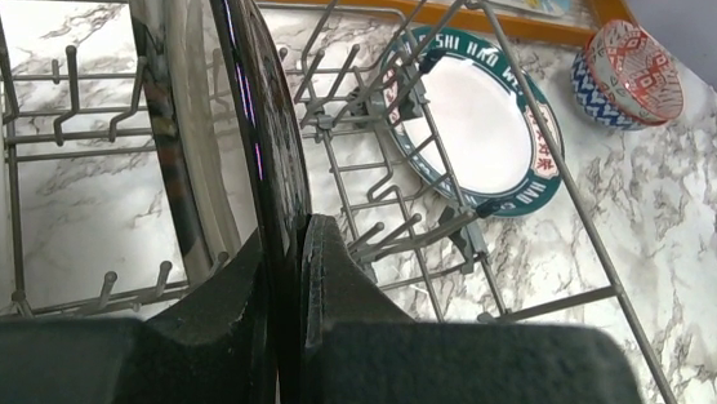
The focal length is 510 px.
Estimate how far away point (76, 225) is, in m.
0.315
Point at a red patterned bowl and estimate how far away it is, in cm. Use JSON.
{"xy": [633, 69], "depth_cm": 55.9}
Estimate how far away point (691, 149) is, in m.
0.615
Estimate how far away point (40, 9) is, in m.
0.373
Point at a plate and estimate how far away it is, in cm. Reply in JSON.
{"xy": [502, 161], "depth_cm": 47.9}
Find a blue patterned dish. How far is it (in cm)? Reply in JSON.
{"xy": [599, 107], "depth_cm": 50.9}
